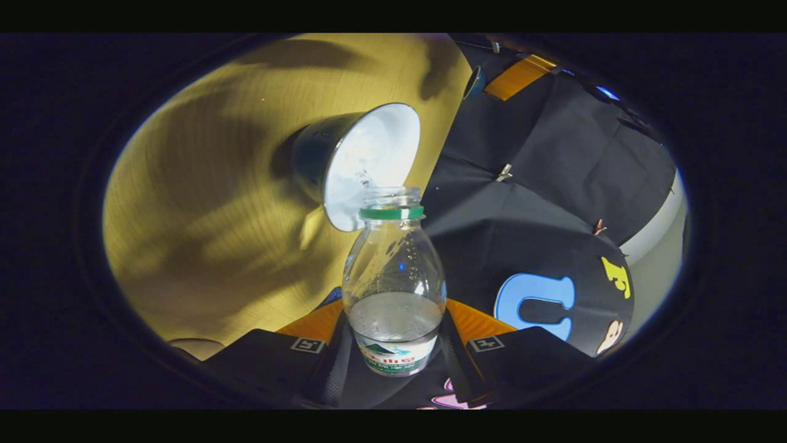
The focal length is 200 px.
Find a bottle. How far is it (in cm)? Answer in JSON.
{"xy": [395, 277], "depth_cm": 9.7}
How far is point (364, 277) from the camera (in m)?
0.099
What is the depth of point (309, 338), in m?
0.080
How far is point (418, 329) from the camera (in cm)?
9.9
